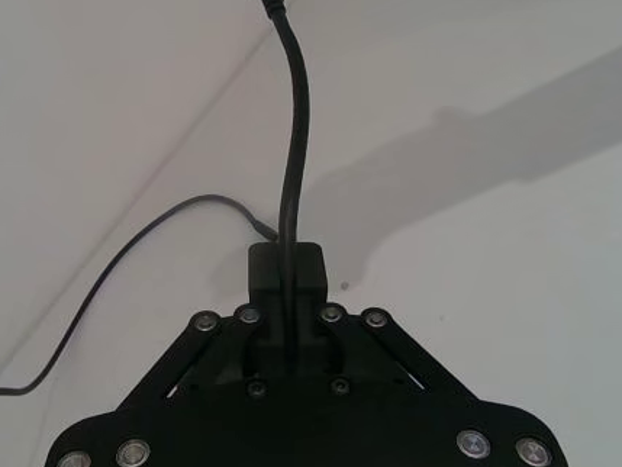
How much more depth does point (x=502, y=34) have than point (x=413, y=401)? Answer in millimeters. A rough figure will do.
301 mm

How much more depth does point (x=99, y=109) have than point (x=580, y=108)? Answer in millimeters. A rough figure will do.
229 mm

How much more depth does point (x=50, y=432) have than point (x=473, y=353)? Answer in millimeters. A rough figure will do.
161 mm

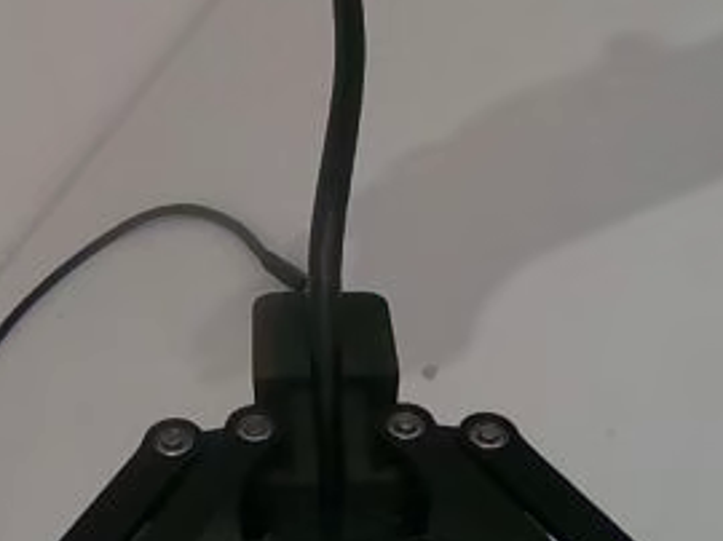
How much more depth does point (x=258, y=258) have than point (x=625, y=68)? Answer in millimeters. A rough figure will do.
83 mm

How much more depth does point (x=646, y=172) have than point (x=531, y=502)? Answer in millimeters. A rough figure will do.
209 mm

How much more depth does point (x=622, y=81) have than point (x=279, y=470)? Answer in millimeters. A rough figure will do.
236 mm

